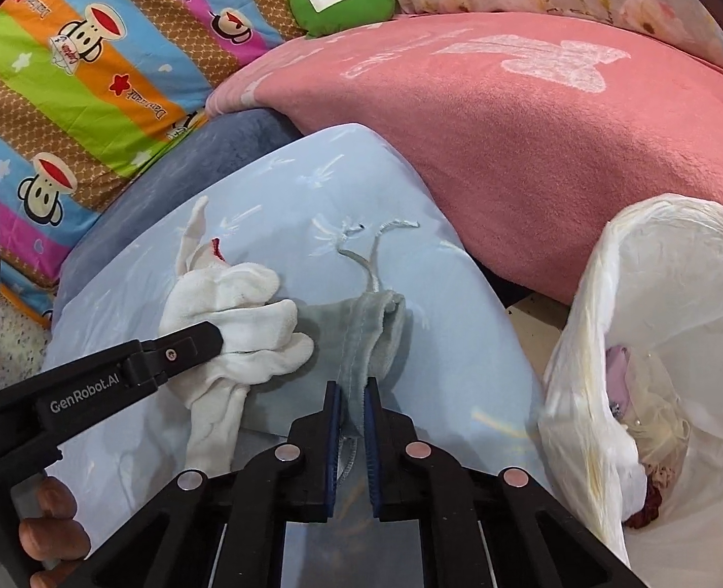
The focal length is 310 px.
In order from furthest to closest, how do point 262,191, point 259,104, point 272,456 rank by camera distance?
point 259,104
point 262,191
point 272,456

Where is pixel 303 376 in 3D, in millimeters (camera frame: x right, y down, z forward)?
(-27, 39, 144)

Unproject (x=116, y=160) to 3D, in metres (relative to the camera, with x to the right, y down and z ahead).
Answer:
(-0.696, -0.403, 0.641)

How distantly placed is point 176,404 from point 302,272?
0.403 ft

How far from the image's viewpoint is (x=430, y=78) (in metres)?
0.257

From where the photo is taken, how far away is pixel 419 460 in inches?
2.87

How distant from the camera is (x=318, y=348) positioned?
14.6 centimetres

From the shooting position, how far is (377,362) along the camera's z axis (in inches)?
5.24

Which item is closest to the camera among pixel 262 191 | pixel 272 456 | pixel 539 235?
pixel 272 456

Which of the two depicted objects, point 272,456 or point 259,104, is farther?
point 259,104

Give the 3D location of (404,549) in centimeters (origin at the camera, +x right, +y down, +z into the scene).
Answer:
(1.8, 9.8, 9.1)

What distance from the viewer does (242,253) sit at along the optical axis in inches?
9.39

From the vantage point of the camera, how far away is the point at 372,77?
0.312m

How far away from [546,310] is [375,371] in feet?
1.019

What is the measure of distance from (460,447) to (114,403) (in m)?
0.130

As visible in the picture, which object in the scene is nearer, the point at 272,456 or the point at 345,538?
the point at 272,456

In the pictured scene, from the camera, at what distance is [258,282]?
0.536 ft

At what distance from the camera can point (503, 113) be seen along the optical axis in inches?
8.64

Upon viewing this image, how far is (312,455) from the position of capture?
0.078 m

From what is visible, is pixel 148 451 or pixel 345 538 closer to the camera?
pixel 345 538

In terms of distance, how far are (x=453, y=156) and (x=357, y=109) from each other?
0.155 m

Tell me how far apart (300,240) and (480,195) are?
0.206 meters

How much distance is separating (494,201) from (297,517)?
32.4cm
